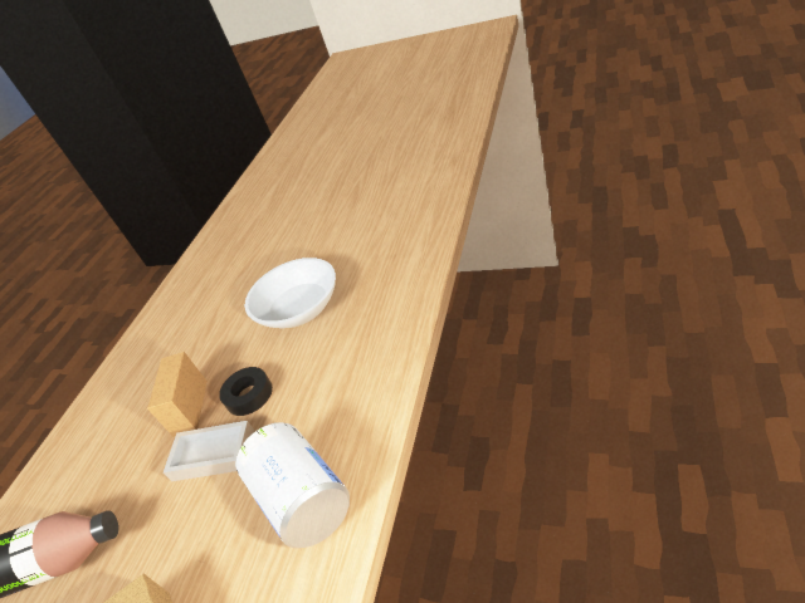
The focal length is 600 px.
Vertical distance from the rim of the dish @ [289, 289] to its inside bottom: 29 mm
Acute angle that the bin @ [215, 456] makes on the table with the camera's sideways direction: 0°
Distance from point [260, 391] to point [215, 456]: 91 mm
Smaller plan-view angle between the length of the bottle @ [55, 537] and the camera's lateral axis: 14°
